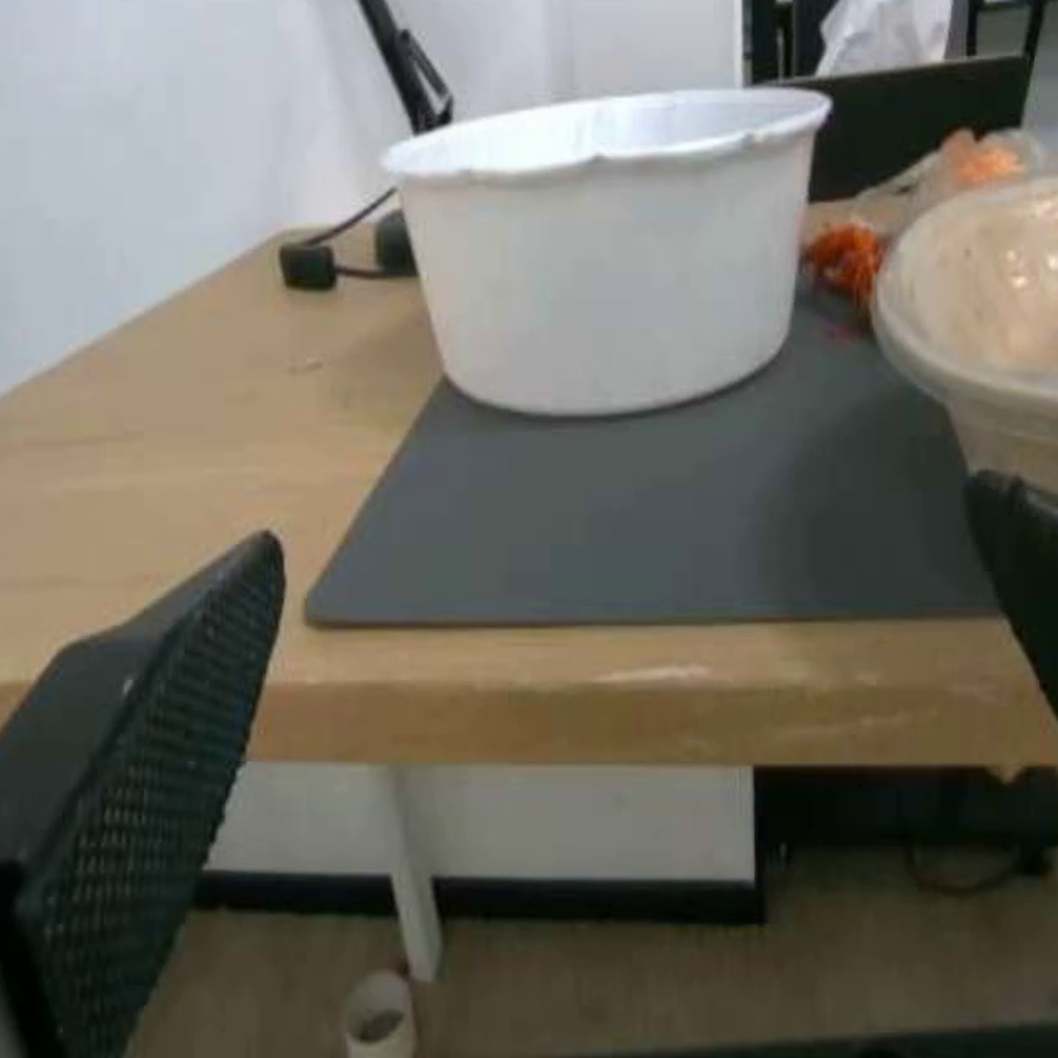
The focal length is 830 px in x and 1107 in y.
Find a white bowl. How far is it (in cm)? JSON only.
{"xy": [604, 243], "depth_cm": 34.7}
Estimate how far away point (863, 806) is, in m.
1.180
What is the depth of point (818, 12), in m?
0.895
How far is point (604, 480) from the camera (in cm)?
34.1
